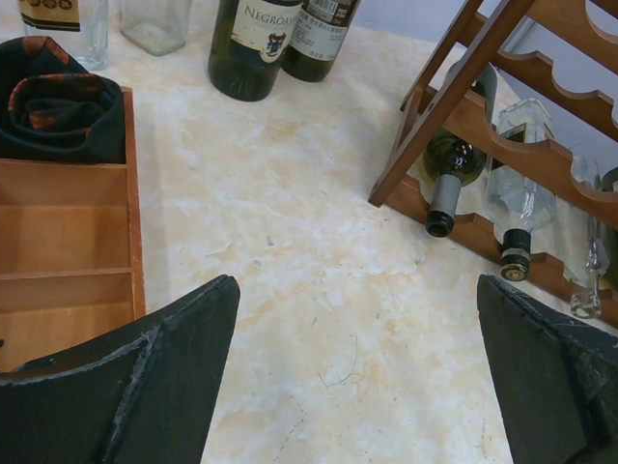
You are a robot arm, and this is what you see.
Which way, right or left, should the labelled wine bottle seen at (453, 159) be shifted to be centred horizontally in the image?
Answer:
left
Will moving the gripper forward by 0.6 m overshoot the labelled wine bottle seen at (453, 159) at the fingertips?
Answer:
yes
